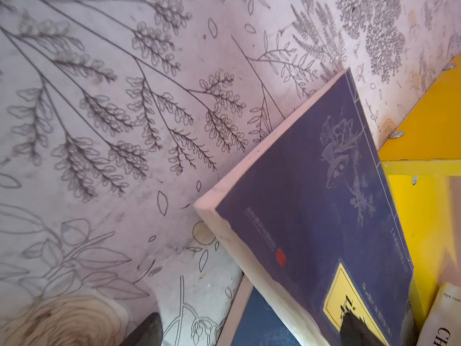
Up/down (gripper camera) from the gripper axis to the book at <299, 213> - Up
TCP lateral offset to the book at <299, 213> - 0.024 meters to the right
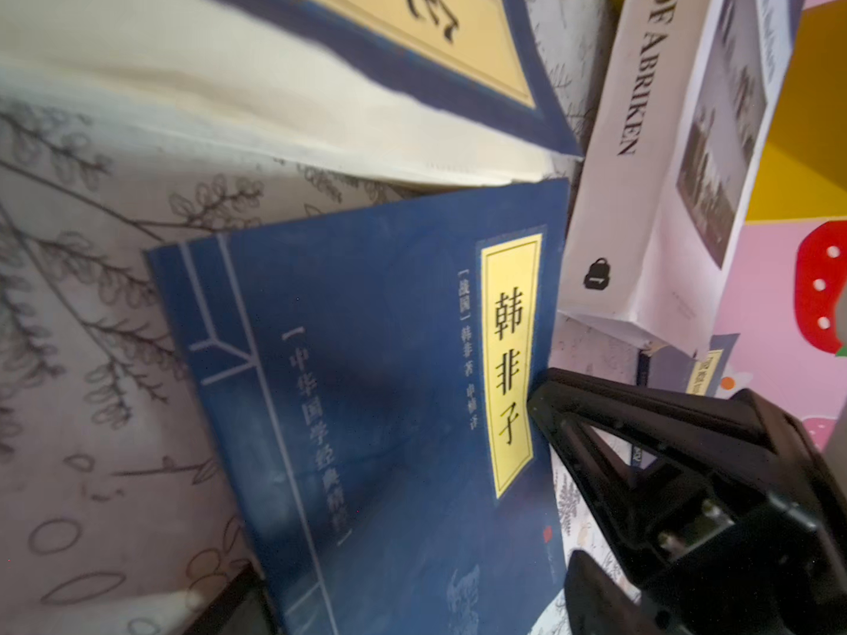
Up/down (gripper camera) from the gripper axis to the white book at <708, 28> - Up
TCP lateral offset to the white book at <708, 28> - 0.120 meters to the right
